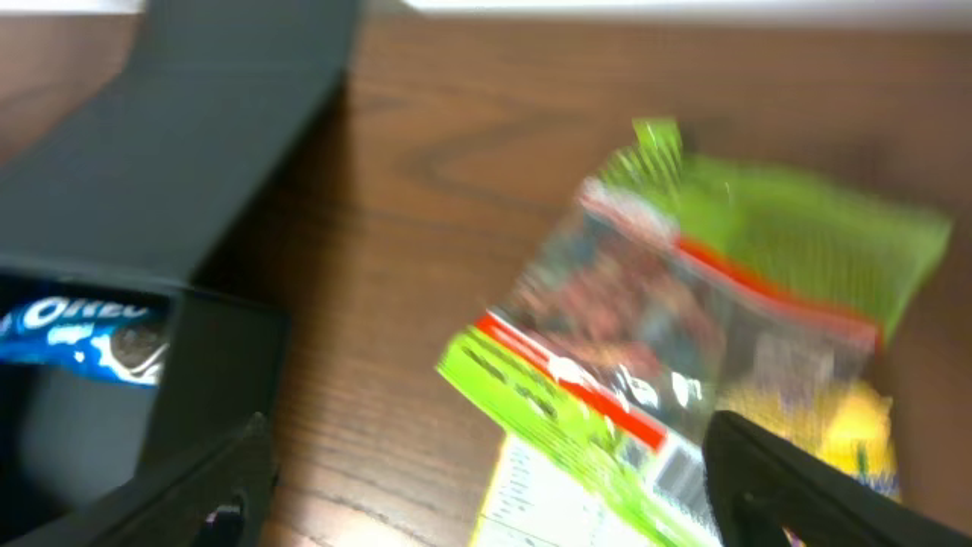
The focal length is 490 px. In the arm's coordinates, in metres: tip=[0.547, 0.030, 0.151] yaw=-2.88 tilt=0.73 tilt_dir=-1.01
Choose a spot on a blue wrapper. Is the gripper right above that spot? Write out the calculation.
Blue wrapper: at (96, 336)
Spot straight below the gripper: (551, 427)
Gap right in the image ≈ -0.249 m
Gap up in the image ≈ 0.042 m
Image right, in the arm's axes = (cos(yaw), sin(yaw)) = (cos(-2.88), sin(-2.88)) = (-0.966, -0.259)
Image up, in the arm's axes = (-sin(yaw), cos(yaw)) = (0.259, -0.966)
Move = gap right × image right + gap up × image up = -0.249 × (-0.966, -0.259) + 0.042 × (0.259, -0.966) = (0.251, 0.024) m
Target = tip + move = (0.547, 0.030) + (0.251, 0.024) = (0.798, 0.054) m
Distance to move = √(0.251² + 0.024²) = 0.252 m
Lined up (within 0.02 m)? 0.252 ≥ 0.02, so no
